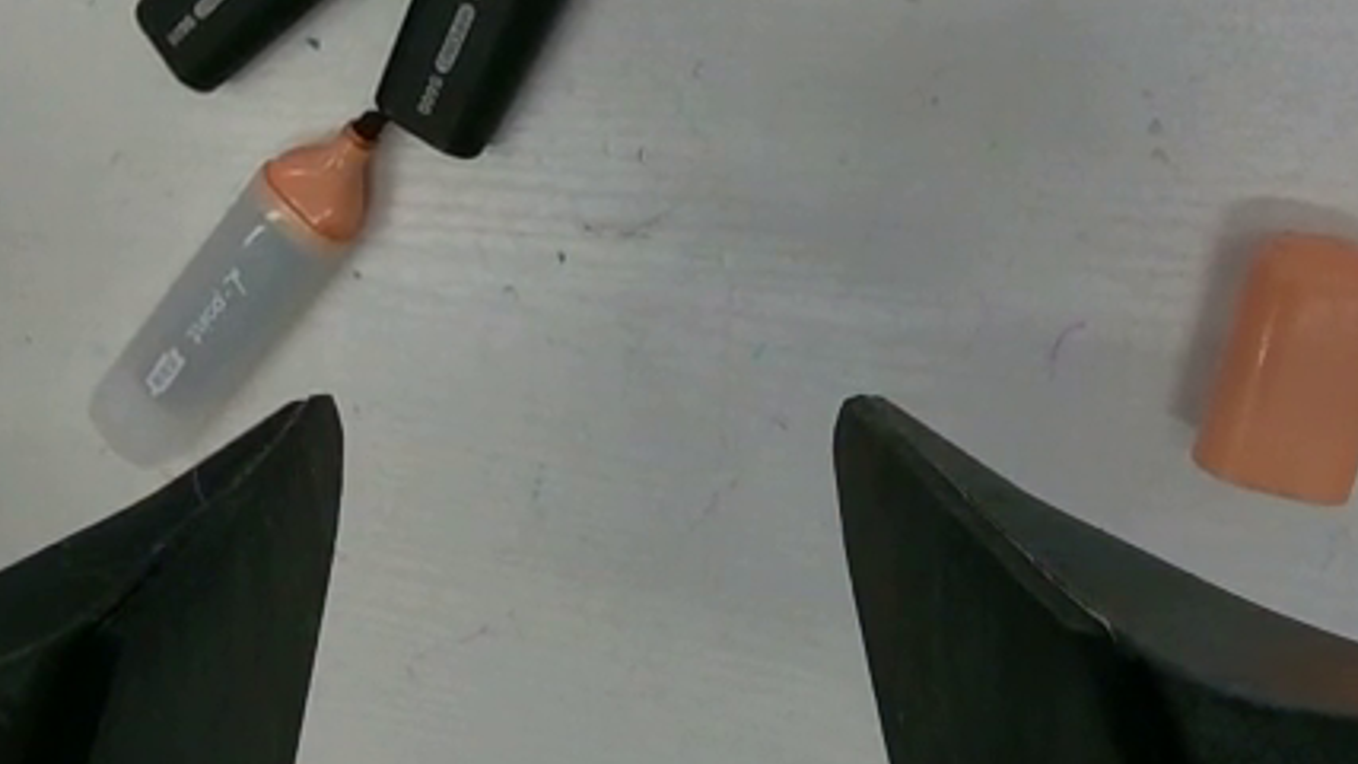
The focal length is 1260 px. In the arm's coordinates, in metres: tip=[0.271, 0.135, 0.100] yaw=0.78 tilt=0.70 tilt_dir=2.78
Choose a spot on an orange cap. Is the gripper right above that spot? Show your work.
Orange cap: at (1324, 307)
Spot straight below the gripper: (749, 194)
Offset right in the picture ≈ 0.093 m
Offset up in the picture ≈ -0.007 m
Picture right, in the arm's axes = (cos(yaw), sin(yaw)) = (cos(0.78), sin(0.78)) = (0.711, 0.703)
Picture up, in the arm's axes = (-sin(yaw), cos(yaw)) = (-0.703, 0.711)
Move = offset right × picture right + offset up × picture up = 0.093 × (0.711, 0.703) + (-0.007) × (-0.703, 0.711) = (0.071, 0.060) m
Target = tip + move = (0.271, 0.135) + (0.071, 0.060) = (0.342, 0.195) m
Length of the move = √(0.071² + 0.060²) = 0.093 m
Lined up (within 0.02 m)? 0.093 ≥ 0.02, so no
